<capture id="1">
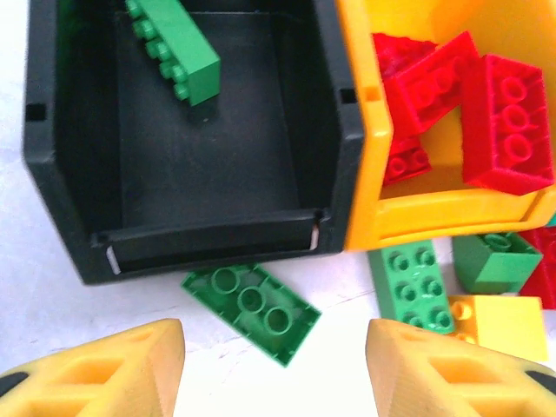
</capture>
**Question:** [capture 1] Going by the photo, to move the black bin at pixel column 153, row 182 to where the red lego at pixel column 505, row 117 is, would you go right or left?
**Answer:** right

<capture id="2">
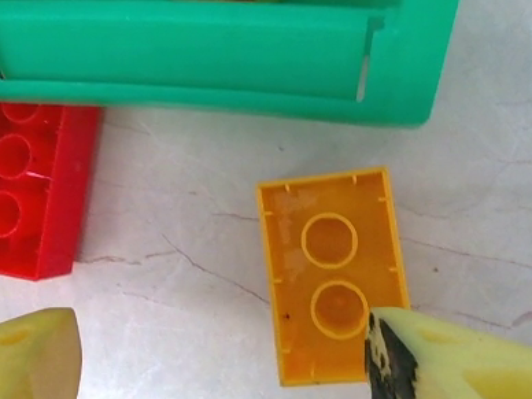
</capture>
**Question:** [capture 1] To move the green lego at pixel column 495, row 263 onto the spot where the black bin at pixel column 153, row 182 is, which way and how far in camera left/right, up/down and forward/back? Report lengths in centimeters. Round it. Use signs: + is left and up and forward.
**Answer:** [19, 4, 1]

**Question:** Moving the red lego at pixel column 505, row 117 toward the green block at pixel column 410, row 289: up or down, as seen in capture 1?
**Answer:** down

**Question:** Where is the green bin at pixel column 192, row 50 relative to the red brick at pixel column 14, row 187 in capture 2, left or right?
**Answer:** right

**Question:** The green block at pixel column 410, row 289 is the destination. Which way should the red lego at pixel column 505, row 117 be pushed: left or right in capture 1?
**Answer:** left

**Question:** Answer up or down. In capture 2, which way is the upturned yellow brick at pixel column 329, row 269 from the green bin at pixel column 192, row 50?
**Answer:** down

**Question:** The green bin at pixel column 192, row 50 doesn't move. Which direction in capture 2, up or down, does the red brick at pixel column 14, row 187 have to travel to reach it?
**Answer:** up

